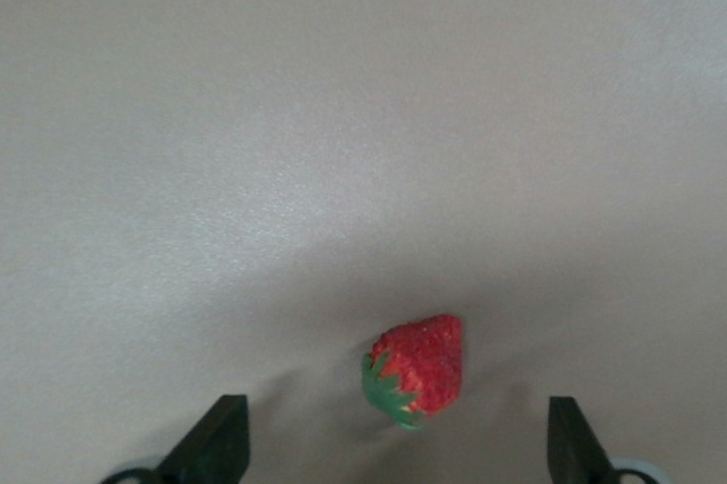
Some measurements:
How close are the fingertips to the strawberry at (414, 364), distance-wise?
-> 1.6 centimeters
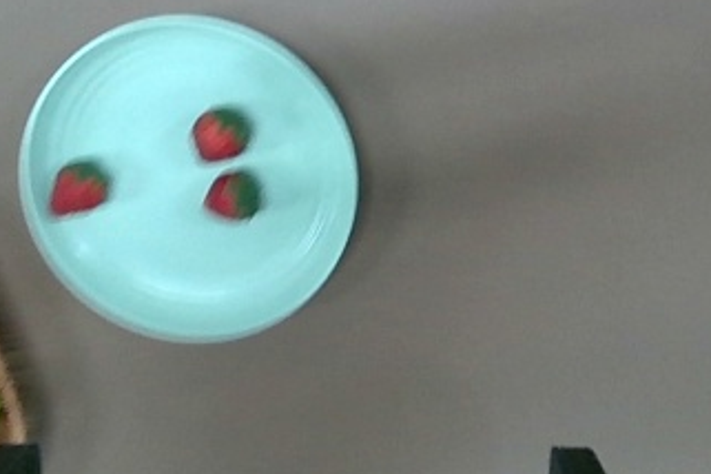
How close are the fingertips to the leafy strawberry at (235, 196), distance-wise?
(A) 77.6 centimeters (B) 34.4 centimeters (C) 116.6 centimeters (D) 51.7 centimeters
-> B
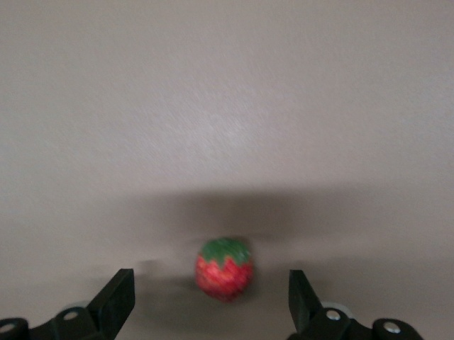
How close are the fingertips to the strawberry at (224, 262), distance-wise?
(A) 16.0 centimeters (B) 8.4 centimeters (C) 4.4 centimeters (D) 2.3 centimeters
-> D
